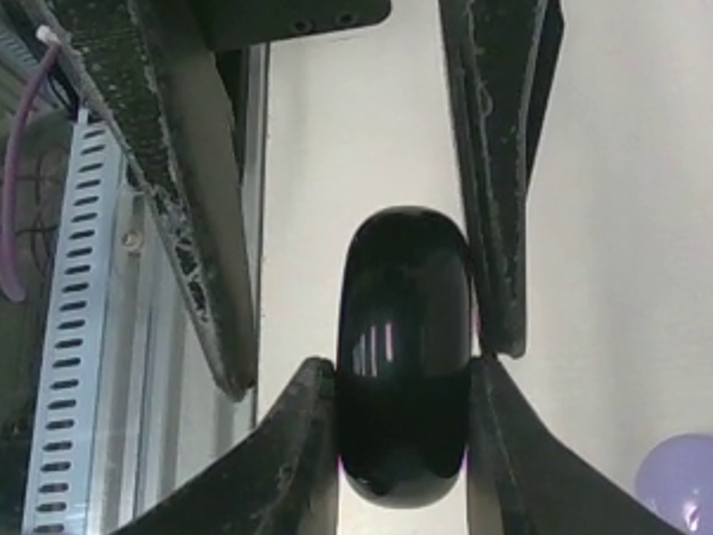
Weighing point (x=690, y=413) against point (x=193, y=157) for camera distance, the nearer is point (x=193, y=157).
The camera sees point (x=117, y=240) at a depth of 53.2 centimetres.
Point (x=292, y=60) has a depth from the camera of 53.3 centimetres.
The depth of point (x=190, y=150) is 15.0 centimetres.
Seen from the camera, point (x=60, y=114) lies at a depth of 58.6 centimetres.
